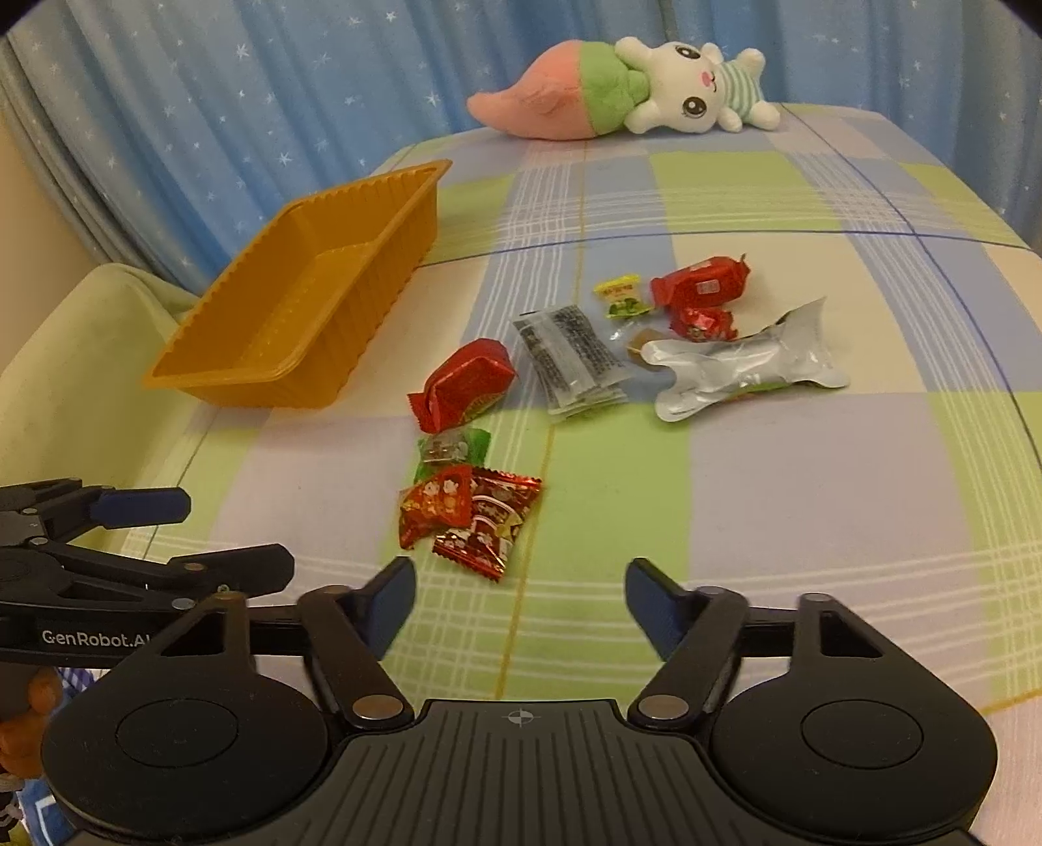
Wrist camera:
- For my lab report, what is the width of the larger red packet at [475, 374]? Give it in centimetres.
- About 3.5 cm across.
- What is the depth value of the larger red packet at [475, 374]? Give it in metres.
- I'd say 0.258 m.
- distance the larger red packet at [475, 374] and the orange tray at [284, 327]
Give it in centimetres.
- ~26.2 cm
